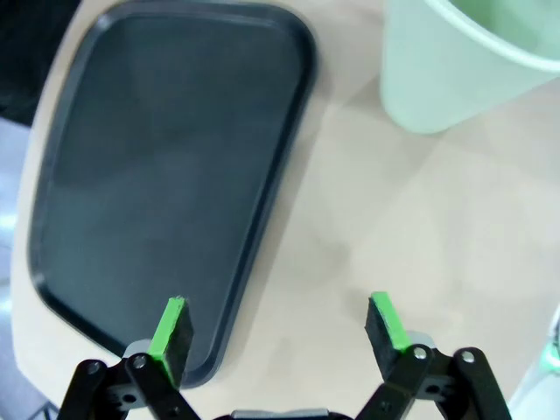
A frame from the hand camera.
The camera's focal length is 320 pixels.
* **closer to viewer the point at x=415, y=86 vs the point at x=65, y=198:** The point at x=415, y=86.
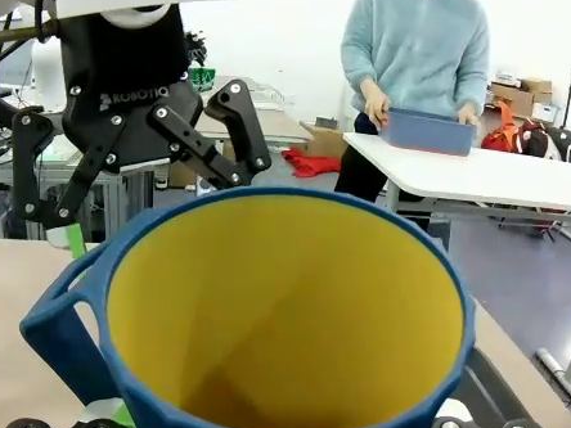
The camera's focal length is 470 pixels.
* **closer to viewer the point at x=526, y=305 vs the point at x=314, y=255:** The point at x=314, y=255.
